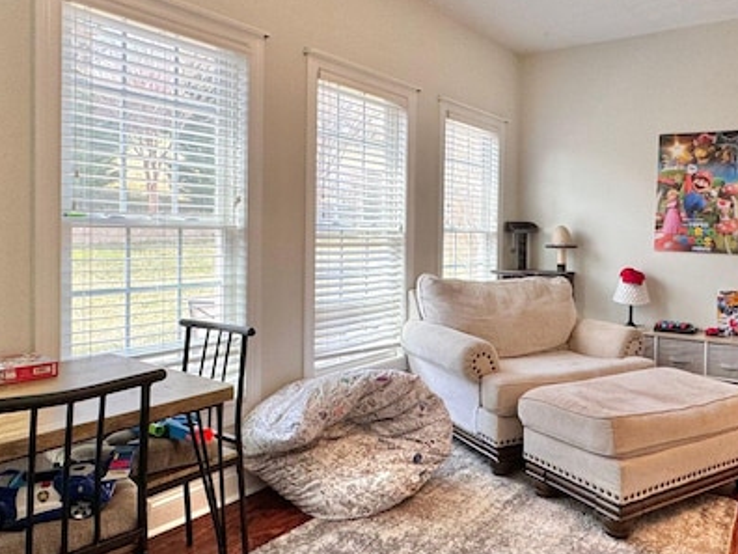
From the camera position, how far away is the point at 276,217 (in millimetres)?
2831

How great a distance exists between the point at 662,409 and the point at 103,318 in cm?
224

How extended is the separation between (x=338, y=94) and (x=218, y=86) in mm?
737

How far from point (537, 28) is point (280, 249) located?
2.59 metres

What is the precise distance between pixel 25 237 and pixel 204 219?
2.22 feet

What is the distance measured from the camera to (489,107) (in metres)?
4.29

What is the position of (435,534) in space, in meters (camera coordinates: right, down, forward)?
(0.27, 1.00, 2.31)

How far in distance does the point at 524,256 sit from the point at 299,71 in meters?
2.55

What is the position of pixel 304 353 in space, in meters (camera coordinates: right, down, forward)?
(-0.31, 0.38, 3.01)

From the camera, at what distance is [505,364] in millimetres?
3137

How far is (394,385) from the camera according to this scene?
9.36 ft

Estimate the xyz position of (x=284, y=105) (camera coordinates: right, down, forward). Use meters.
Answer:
(-0.40, -0.84, 2.81)

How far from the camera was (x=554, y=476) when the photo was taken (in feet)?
8.12

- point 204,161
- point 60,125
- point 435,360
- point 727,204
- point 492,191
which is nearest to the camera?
point 60,125

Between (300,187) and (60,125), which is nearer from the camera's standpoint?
(60,125)

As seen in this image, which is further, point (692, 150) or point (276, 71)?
point (692, 150)

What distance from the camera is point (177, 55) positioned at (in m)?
2.43

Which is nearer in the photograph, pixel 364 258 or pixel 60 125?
pixel 60 125

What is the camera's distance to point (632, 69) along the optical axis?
402 cm

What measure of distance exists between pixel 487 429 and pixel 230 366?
127 centimetres

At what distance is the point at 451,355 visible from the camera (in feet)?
9.57

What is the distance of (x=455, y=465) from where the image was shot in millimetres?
2968

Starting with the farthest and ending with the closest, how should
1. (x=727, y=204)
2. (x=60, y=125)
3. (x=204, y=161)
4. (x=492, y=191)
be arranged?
1. (x=492, y=191)
2. (x=727, y=204)
3. (x=204, y=161)
4. (x=60, y=125)
